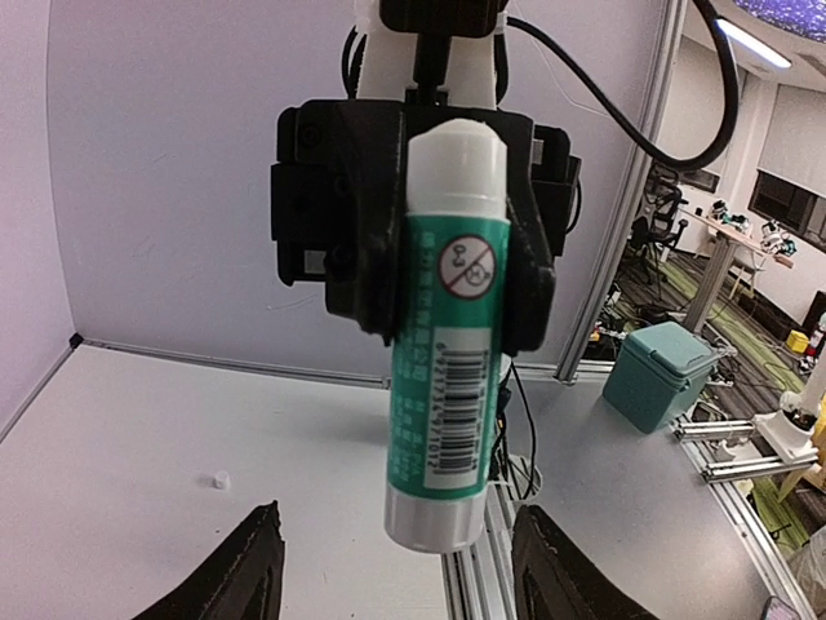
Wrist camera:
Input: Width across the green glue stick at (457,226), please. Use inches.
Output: Approximately 0.7 inches
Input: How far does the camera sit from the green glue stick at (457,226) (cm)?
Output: Approximately 6.8 centimetres
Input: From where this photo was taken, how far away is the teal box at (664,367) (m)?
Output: Approximately 0.717 metres
